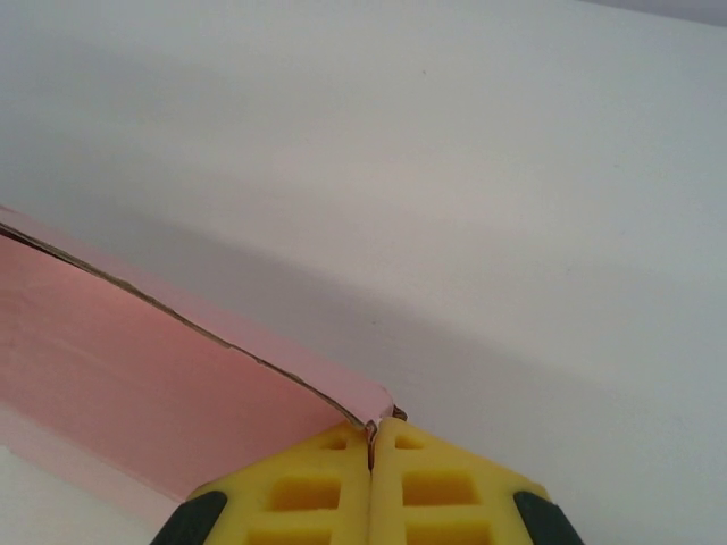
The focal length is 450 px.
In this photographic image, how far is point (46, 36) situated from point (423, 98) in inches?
12.39

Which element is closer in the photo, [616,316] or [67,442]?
[67,442]

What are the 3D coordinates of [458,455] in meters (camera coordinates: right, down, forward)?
(0.016, 0.031, 0.075)

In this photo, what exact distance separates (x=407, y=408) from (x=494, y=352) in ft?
0.178

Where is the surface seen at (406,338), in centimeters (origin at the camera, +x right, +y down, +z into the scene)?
(2.1, 3.5, 22.8)

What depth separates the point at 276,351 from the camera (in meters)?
0.224

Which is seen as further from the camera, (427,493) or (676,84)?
(676,84)

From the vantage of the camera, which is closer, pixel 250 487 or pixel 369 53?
pixel 250 487

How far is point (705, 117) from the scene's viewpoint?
0.334m

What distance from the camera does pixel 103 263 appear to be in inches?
9.67

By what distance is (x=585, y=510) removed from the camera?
18.7cm

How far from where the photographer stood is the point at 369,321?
0.764 feet

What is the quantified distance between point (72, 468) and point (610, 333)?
266mm

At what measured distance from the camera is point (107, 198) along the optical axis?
0.272 meters

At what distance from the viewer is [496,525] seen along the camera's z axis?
0.188 ft

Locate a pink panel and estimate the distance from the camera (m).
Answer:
[136, 386], 0.210 m

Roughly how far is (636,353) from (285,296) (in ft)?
0.610

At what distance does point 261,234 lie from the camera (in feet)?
0.857
